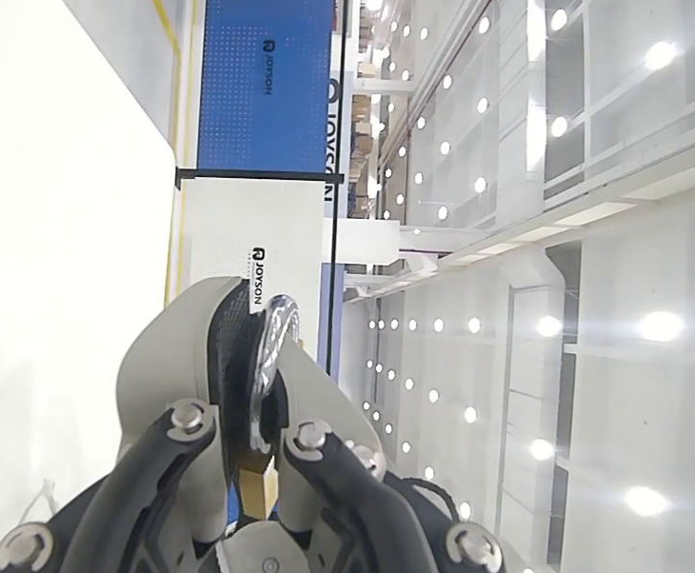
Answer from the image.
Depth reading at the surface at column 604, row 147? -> 7.46 m
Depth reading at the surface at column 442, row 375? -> 9.32 m
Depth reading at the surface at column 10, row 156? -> 0.27 m
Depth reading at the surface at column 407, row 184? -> 9.78 m
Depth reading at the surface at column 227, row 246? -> 3.11 m
